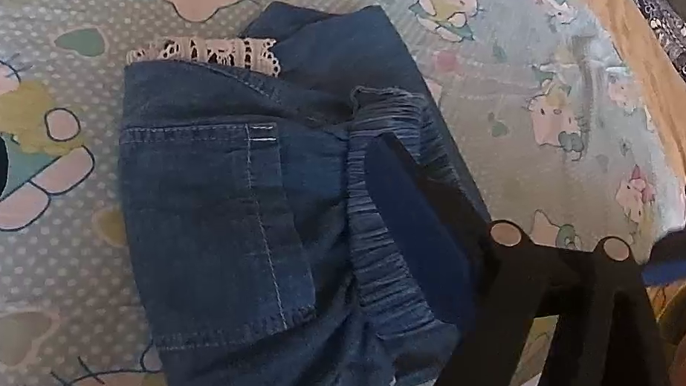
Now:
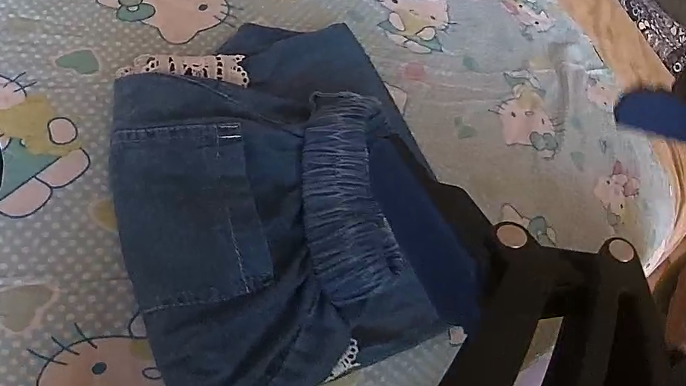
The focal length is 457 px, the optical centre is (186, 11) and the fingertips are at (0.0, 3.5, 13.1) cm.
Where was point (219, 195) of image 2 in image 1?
[250, 210]
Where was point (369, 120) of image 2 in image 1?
[419, 122]
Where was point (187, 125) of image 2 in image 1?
[213, 124]
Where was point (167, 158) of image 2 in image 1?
[188, 162]
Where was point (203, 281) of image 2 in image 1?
[233, 316]
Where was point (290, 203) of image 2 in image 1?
[332, 219]
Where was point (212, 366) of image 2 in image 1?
out of view
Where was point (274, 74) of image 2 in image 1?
[306, 62]
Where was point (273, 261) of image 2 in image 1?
[316, 293]
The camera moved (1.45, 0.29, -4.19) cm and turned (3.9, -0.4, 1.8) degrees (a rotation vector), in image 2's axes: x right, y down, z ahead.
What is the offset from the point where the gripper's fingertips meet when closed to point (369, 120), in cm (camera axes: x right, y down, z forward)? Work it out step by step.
Match in image 1: (419, 122)
Lens distortion: too large to triangulate
Estimated depth: about 23.1 cm
Right of the camera: about 10.1 cm
Down from the camera: about 6.0 cm
Offset = (right, down, depth) - fingertips = (10.1, 6.0, 23.1) - (0.0, 3.5, 13.1) = (10.1, 2.5, 10.0) cm
Is that point where the fingertips would close? no
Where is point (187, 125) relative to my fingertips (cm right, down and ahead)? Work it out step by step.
Match in image 1: (213, 124)
Lens distortion: small
Without the rotation = (213, 124) rotated by (-3.9, 0.4, -1.8) degrees = (221, 157)
Parallax in x = 221 - 187 = 34 px
Pixels from centre = 221 - 186 = 35 px
Depth = (focal length * move right - pixels from centre * move ahead) / parallax = (457 * 1.45 - 35 * (-4.19)) / 34 = (662.65 - (-146.65)) / 34 = 809.3 / 34 = 23.8 cm
Right of the camera: about 0.1 cm
Down from the camera: about 6.1 cm
Offset = (right, down, depth) - fingertips = (0.1, 6.1, 23.8) - (0.0, 3.5, 13.1) = (0.1, 2.6, 10.7) cm
Is that point where the fingertips would close? no
